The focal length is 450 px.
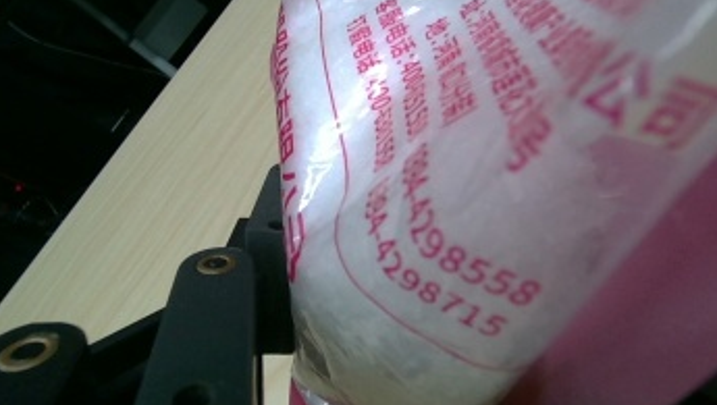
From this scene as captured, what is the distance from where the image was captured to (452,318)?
6.0 cm

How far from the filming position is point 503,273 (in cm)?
5.6

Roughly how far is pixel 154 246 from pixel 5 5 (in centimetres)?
82.3

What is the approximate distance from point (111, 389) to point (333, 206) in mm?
43

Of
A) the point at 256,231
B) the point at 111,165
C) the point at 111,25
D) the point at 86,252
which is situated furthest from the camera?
the point at 111,25

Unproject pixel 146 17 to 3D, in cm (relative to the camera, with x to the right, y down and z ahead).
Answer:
(-69.5, -60.7, 144.1)

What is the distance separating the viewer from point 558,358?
5.7 cm

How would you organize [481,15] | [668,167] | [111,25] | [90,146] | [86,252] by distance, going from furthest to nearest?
[90,146], [111,25], [86,252], [481,15], [668,167]

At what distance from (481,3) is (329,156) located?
1.32 inches

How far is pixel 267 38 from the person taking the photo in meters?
0.381

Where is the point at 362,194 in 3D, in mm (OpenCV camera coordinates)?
(1, -1, 69)

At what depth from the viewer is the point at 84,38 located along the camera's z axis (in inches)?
58.34

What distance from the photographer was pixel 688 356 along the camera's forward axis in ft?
0.156

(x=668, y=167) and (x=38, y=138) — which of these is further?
(x=38, y=138)

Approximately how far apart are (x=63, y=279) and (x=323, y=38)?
1.354ft

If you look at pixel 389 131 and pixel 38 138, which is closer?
pixel 389 131

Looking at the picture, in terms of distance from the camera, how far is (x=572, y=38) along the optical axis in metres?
0.055

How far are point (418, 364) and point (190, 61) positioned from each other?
0.465m

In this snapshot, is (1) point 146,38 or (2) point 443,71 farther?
(1) point 146,38

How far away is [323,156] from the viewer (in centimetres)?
7.6

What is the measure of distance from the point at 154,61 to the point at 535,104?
1.673 meters

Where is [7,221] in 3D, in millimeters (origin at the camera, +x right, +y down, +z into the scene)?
(-1241, 66, 1550)

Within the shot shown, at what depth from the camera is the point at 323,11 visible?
0.288 ft
